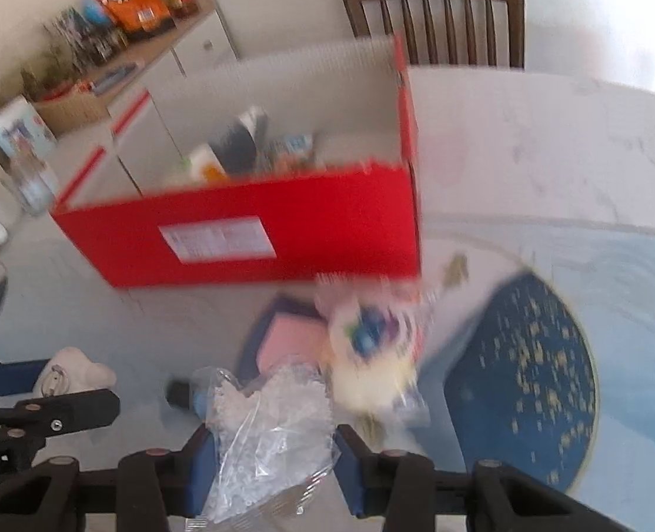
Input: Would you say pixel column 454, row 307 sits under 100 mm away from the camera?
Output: no
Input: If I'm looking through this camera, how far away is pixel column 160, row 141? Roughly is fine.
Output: 442 mm
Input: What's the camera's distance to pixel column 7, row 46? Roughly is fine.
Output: 683 mm
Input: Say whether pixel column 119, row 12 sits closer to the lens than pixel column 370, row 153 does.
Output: no
